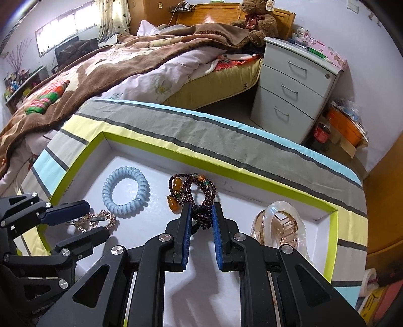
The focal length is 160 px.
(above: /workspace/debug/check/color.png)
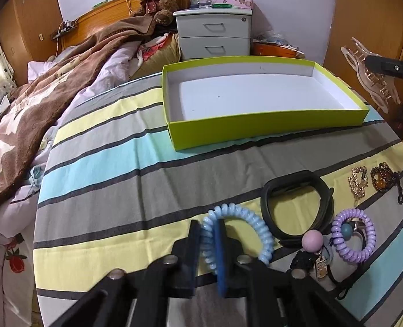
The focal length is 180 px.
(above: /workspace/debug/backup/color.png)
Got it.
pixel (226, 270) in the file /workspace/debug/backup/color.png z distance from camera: 6.9 cm
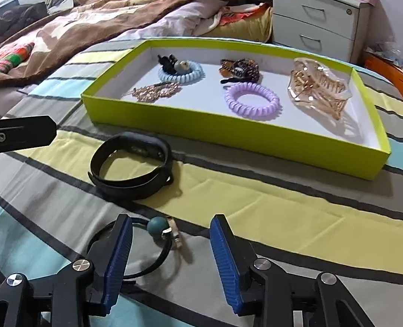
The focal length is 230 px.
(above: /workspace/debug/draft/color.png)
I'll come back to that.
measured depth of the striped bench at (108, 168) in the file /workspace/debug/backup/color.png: 16.3 cm
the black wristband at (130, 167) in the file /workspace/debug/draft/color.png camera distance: 17.2 cm
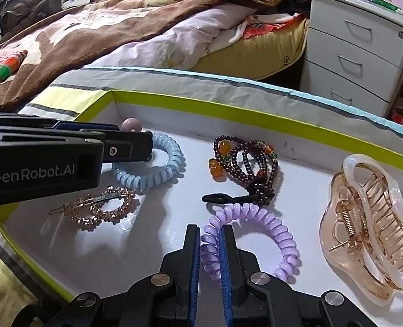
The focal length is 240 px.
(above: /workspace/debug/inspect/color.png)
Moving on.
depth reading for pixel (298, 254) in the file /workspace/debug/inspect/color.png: 12.1 cm
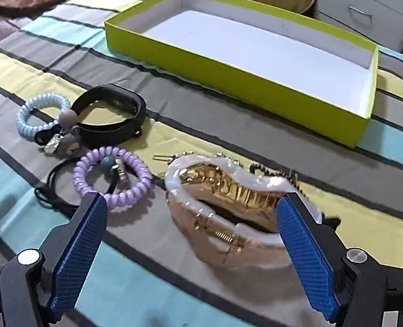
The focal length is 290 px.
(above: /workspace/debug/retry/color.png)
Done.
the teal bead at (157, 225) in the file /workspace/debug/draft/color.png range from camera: 12.8 cm
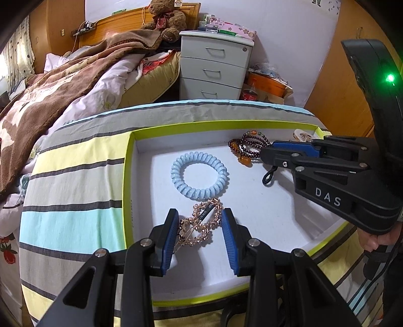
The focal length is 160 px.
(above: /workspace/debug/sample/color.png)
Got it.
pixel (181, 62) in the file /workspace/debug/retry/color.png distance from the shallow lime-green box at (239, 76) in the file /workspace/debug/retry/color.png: 5.9 cm
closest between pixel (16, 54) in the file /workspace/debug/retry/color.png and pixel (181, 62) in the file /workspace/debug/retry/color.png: pixel (181, 62) in the file /workspace/debug/retry/color.png
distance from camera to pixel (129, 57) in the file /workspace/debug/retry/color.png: 28.6 cm
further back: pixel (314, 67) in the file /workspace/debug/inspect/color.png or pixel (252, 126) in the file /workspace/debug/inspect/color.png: pixel (314, 67) in the file /workspace/debug/inspect/color.png
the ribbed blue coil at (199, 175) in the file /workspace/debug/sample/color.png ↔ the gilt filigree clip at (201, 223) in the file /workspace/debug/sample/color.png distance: 4.8 cm
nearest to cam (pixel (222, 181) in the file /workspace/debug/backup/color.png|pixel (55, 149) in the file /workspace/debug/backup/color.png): pixel (222, 181) in the file /workspace/debug/backup/color.png
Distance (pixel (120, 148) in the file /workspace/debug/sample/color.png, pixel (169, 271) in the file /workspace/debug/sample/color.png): 14.2 cm
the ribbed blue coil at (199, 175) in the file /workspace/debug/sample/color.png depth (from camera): 15.2 cm
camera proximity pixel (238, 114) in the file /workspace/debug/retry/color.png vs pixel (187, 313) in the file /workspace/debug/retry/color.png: pixel (187, 313) in the file /workspace/debug/retry/color.png
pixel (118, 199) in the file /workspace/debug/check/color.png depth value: 14.1 cm
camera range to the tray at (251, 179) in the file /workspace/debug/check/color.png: 12.6 cm
